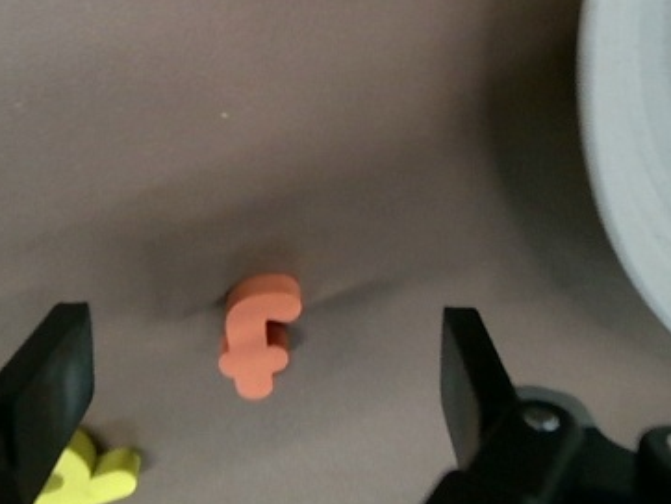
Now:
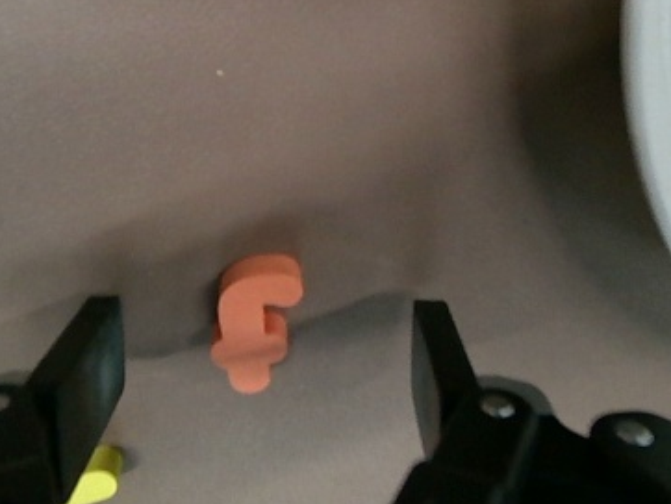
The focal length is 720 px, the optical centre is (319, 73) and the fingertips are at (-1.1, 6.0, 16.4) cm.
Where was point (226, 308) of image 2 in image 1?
[233, 323]
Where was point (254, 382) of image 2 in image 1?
[259, 389]
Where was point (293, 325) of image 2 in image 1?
[292, 332]
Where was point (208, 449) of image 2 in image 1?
[218, 449]
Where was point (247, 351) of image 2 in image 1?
[252, 361]
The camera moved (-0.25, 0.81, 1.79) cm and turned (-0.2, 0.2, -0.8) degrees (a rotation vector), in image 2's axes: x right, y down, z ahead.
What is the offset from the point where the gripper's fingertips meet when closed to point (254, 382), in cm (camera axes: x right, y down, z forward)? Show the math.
Same point in image 1: (259, 389)
Lens distortion: small
With the camera's turn undone = (259, 389) rotated by (0.2, -0.2, 0.8) degrees = (252, 385)
Disparity in y = 385 - 382 = 3 px, too small to triangulate
Depth ≈ 15.5 cm
Right of the camera = (x - centre x) · depth / focal length = (254 - 319) · 15.5 / 720 = -1.4 cm
Down from the camera = (y - centre y) · depth / focal length = (382 - 73) · 15.5 / 720 = 6.7 cm
From the fingertips = (right, down, depth) - fingertips = (-1.4, 6.7, 15.5) - (-1.1, 6.0, 16.4) = (-0.3, 0.7, -0.9) cm
Would closing now pinch that exact spot? yes
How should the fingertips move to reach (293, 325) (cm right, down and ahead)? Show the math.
Same point in image 1: (292, 332)
Lens distortion: small
With the camera's turn undone = (292, 332) rotated by (0.2, -0.2, 0.8) degrees = (286, 329)
Disparity in x = 286 - 293 = -7 px, too small to triangulate
Depth ≈ 16.0 cm
Right of the camera = (x - centre x) · depth / focal length = (293 - 319) · 16.0 / 720 = -0.6 cm
Down from the camera = (y - centre y) · depth / focal length = (325 - 73) · 16.0 / 720 = 5.6 cm
From the fingertips = (right, down, depth) - fingertips = (-0.6, 5.6, 16.0) - (-1.1, 6.0, 16.4) = (0.5, -0.4, -0.4) cm
Would closing now pinch that exact spot? yes
